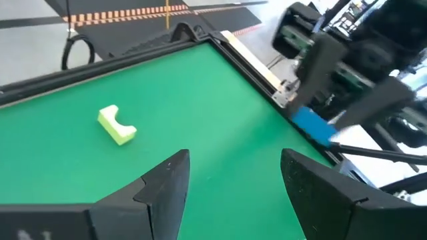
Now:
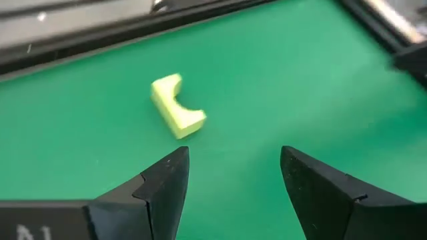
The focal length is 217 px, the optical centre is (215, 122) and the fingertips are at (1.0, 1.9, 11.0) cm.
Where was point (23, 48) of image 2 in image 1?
out of view
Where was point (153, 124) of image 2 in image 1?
[101, 137]
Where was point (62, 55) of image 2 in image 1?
[25, 95]
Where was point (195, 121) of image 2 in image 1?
[130, 132]
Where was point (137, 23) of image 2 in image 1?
[80, 72]
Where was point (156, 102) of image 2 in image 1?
[102, 122]
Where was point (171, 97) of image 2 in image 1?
[113, 118]
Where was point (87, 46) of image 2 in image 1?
[43, 89]
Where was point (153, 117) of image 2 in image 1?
[100, 132]
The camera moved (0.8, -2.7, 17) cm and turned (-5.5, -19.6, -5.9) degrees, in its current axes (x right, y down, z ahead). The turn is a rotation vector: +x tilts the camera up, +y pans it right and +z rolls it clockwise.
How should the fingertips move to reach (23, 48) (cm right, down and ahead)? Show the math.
Match in image 1: out of view, so can't triangulate
Depth ≈ 22.2 cm
Right of the camera ≈ -19.9 cm
Down from the camera ≈ -7.7 cm
Offset = (right, down, depth) - fingertips = (-19.9, -7.7, 22.2) - (1.0, 1.9, 11.0) = (-20.9, -9.6, 11.2) cm
Between the fingers? no
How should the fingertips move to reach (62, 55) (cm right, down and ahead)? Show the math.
Match in image 1: (25, 95)
Lens distortion: small
Corrected for the turn = (25, 95) rotated by (5.5, 19.6, 5.9) degrees = (131, 68)
Parallax in x = 131 - 62 = 69 px
Pixels from centre = 131 - 215 = -84 px
Depth = (focal length × move right - pixels from centre × move ahead) / parallax = (217 × 0.8 - (-84) × 17) / 69 = (173.6 - (-1428)) / 69 = 1601.6 / 69 = 23.2 cm
Right of the camera ≈ -16.6 cm
Down from the camera ≈ -7.2 cm
Offset = (right, down, depth) - fingertips = (-16.6, -7.2, 23.2) - (1.0, 1.9, 11.0) = (-17.6, -9.1, 12.2) cm
Between the fingers? no
